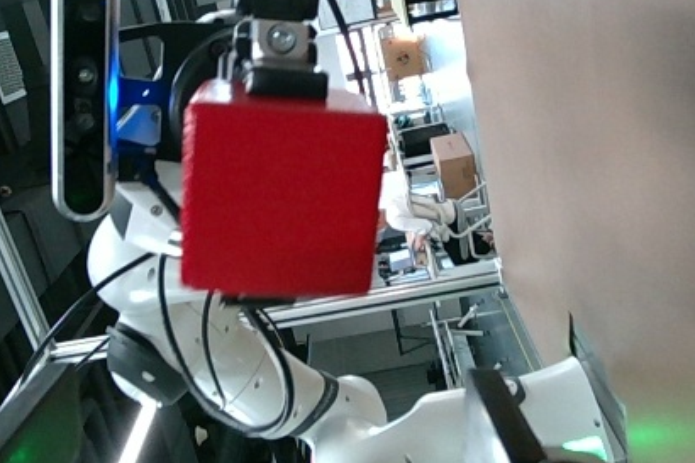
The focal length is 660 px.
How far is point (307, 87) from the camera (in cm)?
20.8
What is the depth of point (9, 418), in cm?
12.3
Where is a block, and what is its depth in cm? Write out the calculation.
Location: (282, 190)
Endpoints: (268, 299), (288, 98)
Span in the image = sqrt((288 - 268)^2 + (299 - 98)^2) = 202 px
Real span ≈ 6.2 cm
Depth = focal length * real span / span in the image = 660 * 6.2 / 202 = 20.3 cm
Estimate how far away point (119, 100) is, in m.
0.324
